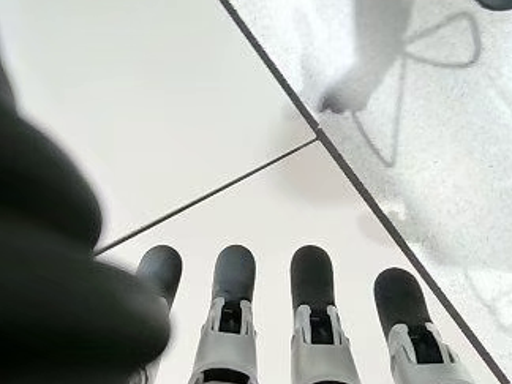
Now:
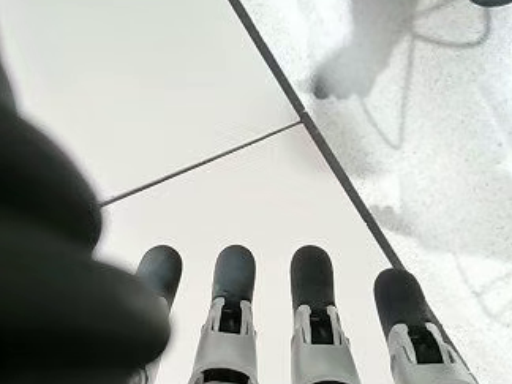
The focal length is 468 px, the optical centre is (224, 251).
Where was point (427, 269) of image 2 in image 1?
[457, 279]
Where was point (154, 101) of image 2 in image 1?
[170, 130]
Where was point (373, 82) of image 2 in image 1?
[387, 94]
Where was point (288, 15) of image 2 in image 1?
[295, 34]
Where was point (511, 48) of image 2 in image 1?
out of view
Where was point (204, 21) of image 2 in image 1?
[213, 47]
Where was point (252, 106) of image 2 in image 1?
[265, 128]
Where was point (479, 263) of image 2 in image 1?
out of view
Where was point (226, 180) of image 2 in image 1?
[248, 204]
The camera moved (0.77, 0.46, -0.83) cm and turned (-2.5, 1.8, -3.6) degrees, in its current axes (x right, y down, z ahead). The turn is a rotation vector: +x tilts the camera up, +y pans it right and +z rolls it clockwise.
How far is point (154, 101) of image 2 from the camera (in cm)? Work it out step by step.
In image 1: (170, 130)
Lens distortion: small
Corrected for the turn = (170, 130) rotated by (2.5, -1.8, 3.6) degrees = (163, 104)
Parallax in x = 163 − 154 = 9 px, too small to triangulate
Estimated depth ≈ 34.9 cm
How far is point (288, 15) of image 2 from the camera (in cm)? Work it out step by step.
In image 1: (295, 34)
Lens distortion: small
Corrected for the turn = (295, 34) rotated by (2.5, -1.8, 3.6) degrees = (296, 14)
Parallax in x = 296 − 288 = 8 px, too small to triangulate
Estimated depth ≈ 54.3 cm
